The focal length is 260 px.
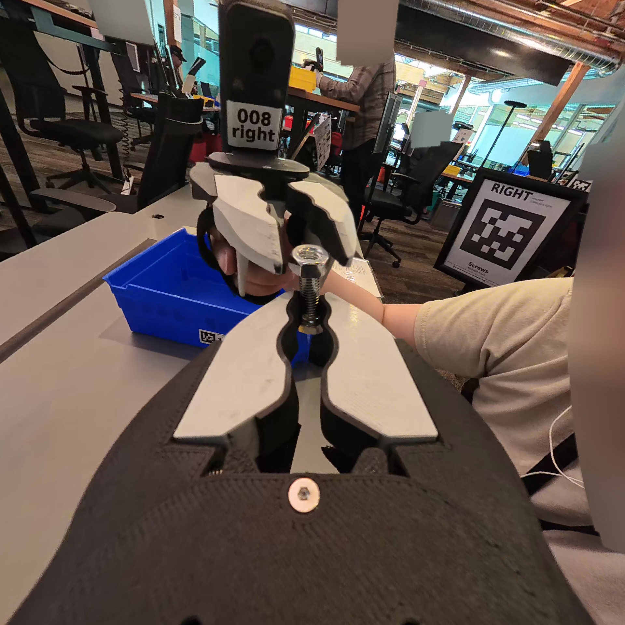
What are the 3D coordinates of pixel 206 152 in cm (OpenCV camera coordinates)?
(-177.7, -266.9, 438.3)

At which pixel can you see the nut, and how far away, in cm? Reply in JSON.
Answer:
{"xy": [309, 262], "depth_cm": 11.1}

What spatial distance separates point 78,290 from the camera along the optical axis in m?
0.46

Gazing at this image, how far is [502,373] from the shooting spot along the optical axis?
324 mm

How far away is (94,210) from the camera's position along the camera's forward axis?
916 mm

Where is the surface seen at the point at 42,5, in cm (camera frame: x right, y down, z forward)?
(-144.6, -164.7, 140.6)

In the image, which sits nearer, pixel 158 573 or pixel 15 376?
pixel 158 573

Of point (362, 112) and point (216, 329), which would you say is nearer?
point (216, 329)

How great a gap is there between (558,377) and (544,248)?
0.56 meters

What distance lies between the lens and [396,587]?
40mm

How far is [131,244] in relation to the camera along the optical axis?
61.7 centimetres

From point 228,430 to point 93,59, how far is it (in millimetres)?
3486

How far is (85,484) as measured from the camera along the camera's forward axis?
0.845 ft

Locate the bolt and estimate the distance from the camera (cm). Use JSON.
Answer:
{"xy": [309, 301], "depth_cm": 12.4}

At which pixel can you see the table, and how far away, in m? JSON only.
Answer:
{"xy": [50, 372], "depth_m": 0.338}

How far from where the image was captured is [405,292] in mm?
2235

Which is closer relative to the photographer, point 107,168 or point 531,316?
point 531,316

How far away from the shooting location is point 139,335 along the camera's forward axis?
1.359 ft

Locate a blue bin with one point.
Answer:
[175,287]

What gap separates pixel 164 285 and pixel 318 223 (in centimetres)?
44.2

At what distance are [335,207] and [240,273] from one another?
0.209ft
